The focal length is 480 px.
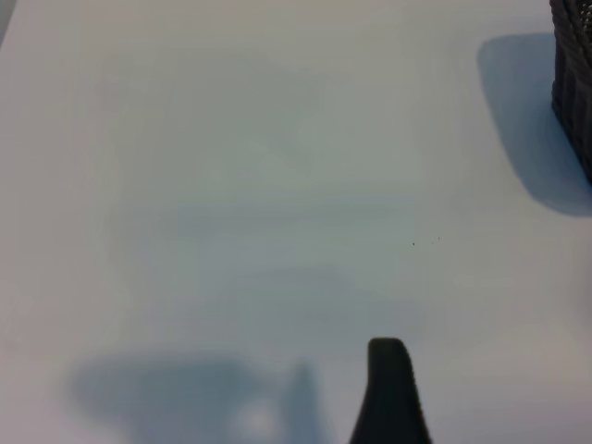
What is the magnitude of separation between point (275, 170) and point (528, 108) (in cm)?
22.5

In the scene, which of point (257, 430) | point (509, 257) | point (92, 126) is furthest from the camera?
point (92, 126)

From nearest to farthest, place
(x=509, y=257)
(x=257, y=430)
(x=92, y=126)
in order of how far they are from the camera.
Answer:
1. (x=257, y=430)
2. (x=509, y=257)
3. (x=92, y=126)

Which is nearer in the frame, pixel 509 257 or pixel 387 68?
pixel 509 257

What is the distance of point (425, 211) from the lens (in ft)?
1.18

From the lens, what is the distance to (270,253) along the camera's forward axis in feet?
1.12

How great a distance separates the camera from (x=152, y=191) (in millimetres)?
373

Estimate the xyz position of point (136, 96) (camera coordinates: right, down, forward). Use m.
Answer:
(-0.147, -0.100, 0.426)

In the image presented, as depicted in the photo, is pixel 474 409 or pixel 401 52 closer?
pixel 474 409

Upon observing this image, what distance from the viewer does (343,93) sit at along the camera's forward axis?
425mm

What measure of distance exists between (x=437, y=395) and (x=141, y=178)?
0.27m

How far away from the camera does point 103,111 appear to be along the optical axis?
417 millimetres

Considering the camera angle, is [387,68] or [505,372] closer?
[505,372]

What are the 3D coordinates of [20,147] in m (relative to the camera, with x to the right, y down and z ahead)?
(-0.232, -0.051, 0.397)

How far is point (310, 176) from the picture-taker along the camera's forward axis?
0.38 metres

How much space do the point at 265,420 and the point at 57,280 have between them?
0.17 meters

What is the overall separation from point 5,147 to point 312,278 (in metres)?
0.28

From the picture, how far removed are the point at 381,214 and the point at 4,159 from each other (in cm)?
30.6

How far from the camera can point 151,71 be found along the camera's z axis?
17.42 inches

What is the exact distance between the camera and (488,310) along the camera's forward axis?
0.32 m

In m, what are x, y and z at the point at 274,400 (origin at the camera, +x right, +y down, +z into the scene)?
(-0.017, 0.115, 0.290)

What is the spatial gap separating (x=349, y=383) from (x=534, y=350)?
119mm

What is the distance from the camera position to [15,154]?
0.39 meters
